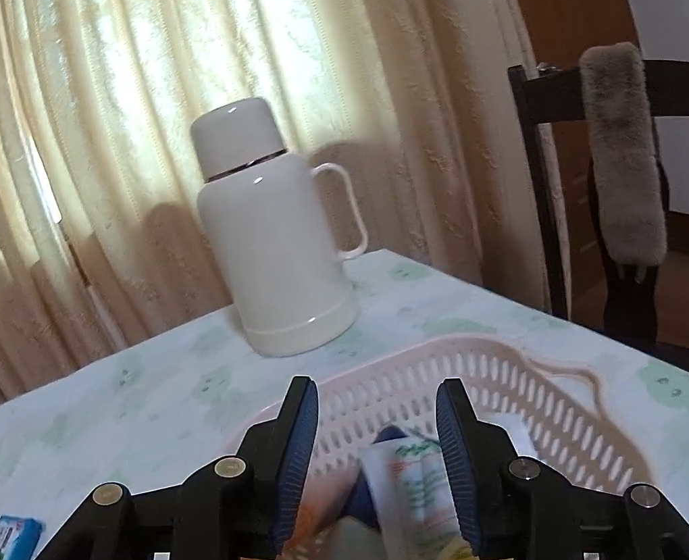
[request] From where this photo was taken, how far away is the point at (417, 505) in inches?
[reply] 6.3
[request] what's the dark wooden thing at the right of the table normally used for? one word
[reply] Sitting
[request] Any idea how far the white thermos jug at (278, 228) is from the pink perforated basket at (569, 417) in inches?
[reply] 11.2
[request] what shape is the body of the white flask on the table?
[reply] roughly cylindrical
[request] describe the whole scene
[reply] A table with a pale, green-patterned cover has a white handled flask standing on it and a light pink perforated basket holding packets and other items in front. Behind it are closed cream curtains with light coming through, and a dark chair with a fuzzy strip hung over its back is on the right. Two dark gripper fingers reach in from the bottom over the basket.
